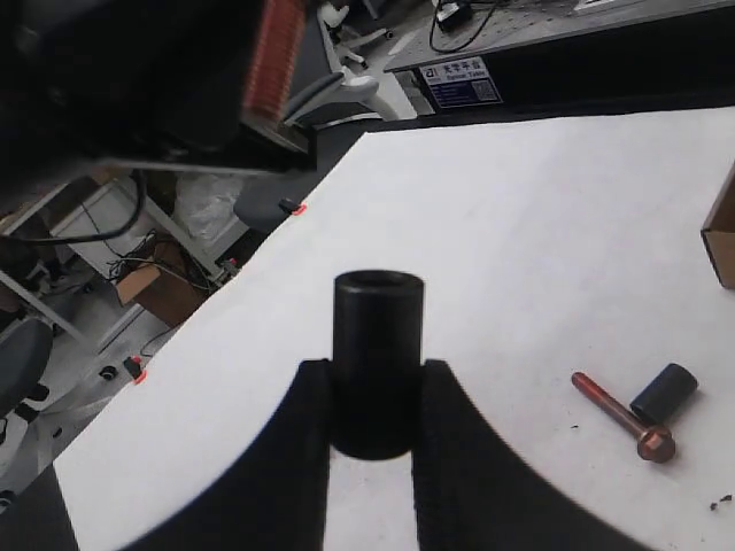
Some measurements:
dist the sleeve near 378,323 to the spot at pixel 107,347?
About 2.88 m.

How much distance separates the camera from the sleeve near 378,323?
About 0.11 m.

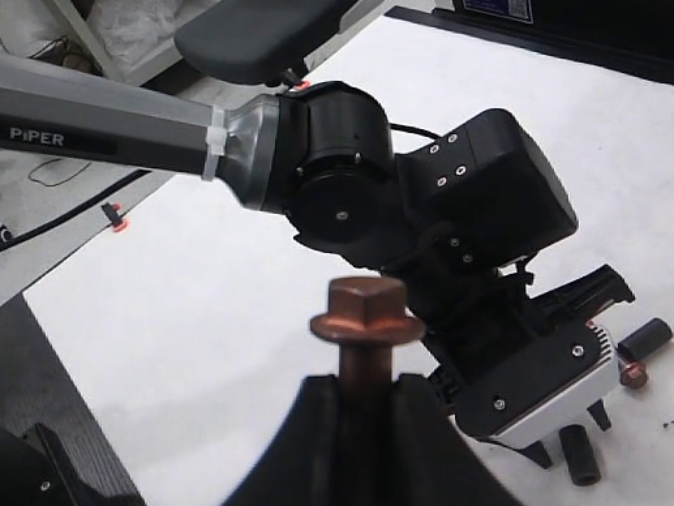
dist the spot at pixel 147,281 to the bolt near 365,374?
About 0.62 m.

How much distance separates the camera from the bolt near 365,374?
About 0.10 m.

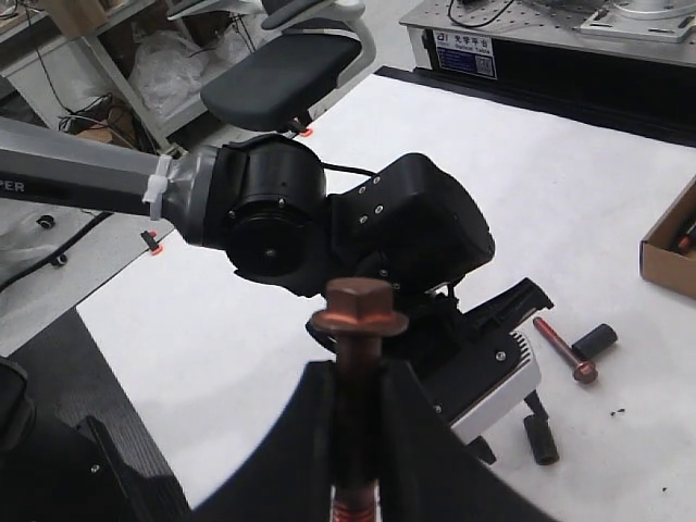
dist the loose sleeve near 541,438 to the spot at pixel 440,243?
About 0.23 m.

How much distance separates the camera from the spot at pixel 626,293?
About 0.48 m.

